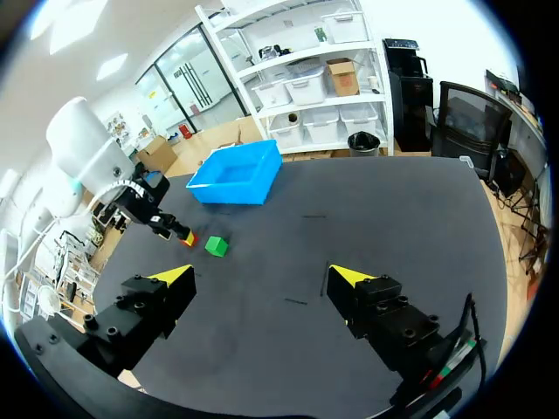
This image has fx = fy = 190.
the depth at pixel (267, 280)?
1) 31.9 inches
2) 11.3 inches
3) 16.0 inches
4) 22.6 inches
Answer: 2
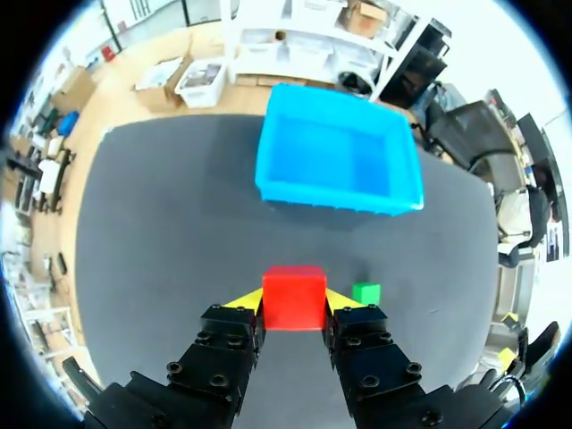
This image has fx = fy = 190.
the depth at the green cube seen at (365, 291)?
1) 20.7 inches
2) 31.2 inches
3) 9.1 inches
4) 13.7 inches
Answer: 3
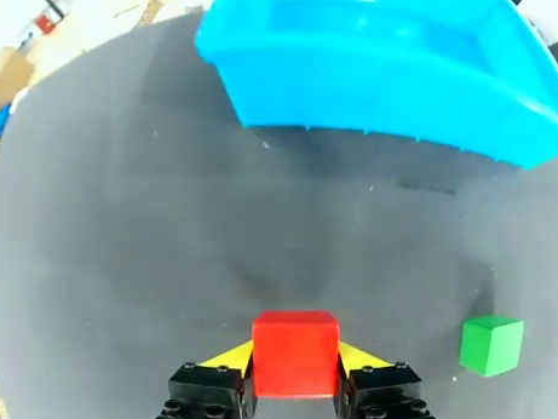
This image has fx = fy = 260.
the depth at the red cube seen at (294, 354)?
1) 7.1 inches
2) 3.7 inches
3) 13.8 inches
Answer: 2
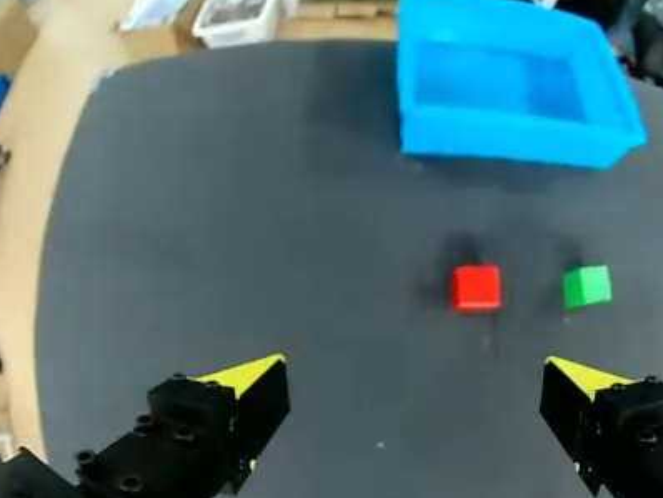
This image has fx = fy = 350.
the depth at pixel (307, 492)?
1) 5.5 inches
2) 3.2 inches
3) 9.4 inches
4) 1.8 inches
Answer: 3
